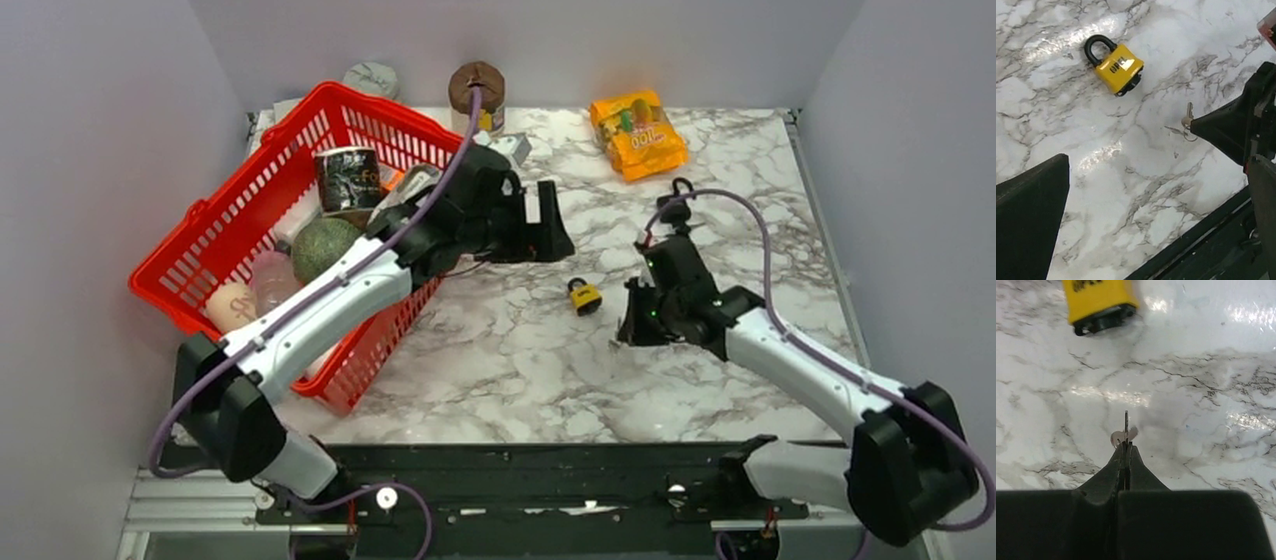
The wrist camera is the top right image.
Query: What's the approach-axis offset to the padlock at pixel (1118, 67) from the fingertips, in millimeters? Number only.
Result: 186
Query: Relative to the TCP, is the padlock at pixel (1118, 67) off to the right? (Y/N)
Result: N
